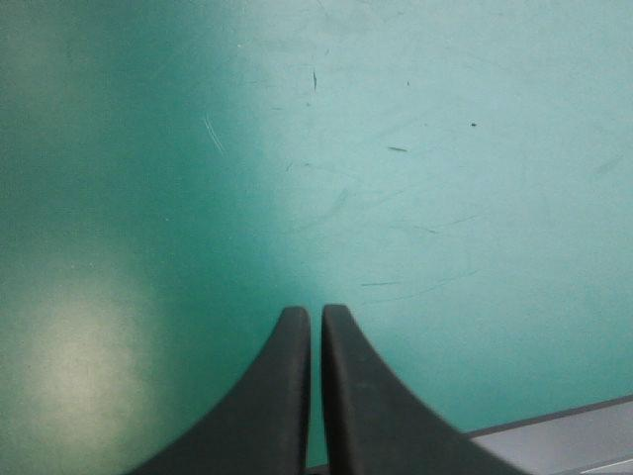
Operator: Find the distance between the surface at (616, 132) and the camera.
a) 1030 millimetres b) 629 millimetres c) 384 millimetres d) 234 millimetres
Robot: d)
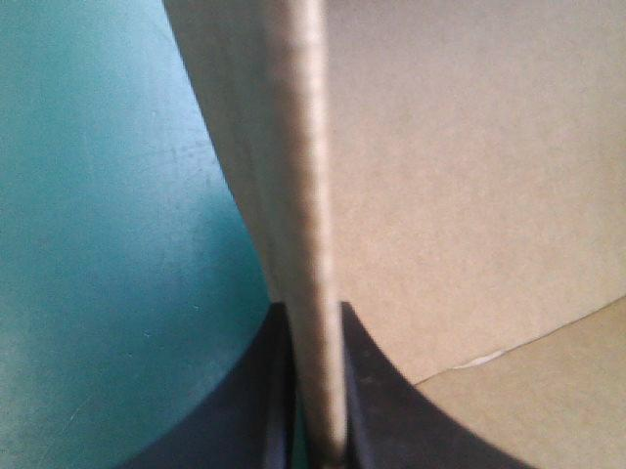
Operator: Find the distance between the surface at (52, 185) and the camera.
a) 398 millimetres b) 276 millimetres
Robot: b)
